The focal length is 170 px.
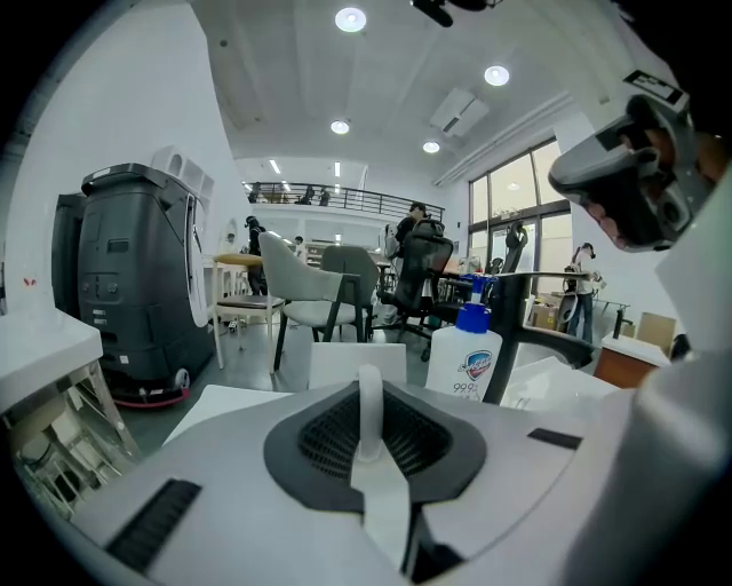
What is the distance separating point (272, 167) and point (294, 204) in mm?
2300

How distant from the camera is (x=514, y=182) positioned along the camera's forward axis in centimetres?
327.3

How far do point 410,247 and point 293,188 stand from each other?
20.219 ft

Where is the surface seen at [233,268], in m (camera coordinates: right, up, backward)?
(-2.303, 0.450, -2.529)

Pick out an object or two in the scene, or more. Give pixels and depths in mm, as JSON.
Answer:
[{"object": "soap bottle", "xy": [464, 353], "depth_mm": 142}, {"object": "cup", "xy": [379, 337], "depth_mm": 1725}]

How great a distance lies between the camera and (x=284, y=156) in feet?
15.372

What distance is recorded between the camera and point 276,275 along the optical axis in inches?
25.62

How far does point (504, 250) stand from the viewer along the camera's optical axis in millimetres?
3799

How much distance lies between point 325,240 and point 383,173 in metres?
3.242

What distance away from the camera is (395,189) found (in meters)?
5.567

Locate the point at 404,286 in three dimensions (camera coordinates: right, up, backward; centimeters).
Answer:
(30.9, 6.6, -144.1)

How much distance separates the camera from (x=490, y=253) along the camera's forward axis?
422.7cm

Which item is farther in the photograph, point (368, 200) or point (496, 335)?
point (368, 200)

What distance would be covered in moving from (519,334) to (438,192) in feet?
23.619

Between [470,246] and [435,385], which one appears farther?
[470,246]

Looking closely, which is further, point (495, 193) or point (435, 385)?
point (495, 193)

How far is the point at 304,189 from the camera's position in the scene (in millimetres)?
5376

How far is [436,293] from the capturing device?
1.473m
